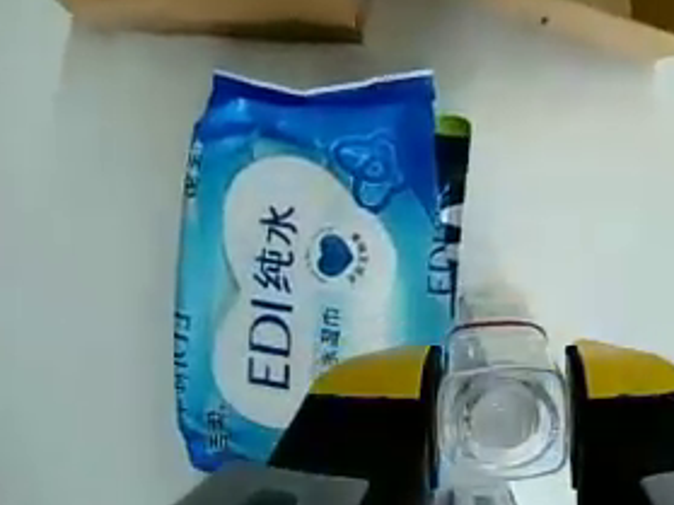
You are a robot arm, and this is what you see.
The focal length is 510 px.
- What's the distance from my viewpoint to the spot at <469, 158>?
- 8.8 inches
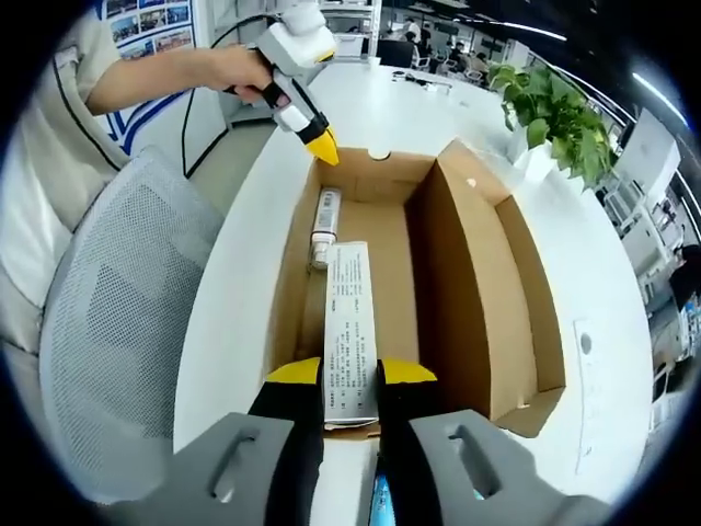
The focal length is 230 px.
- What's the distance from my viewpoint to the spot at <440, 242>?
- 9.5 inches
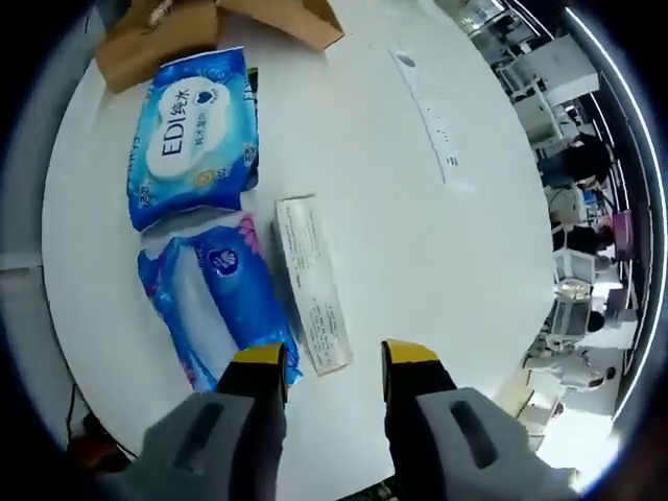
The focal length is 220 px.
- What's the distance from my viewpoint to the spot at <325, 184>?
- 8.0 inches
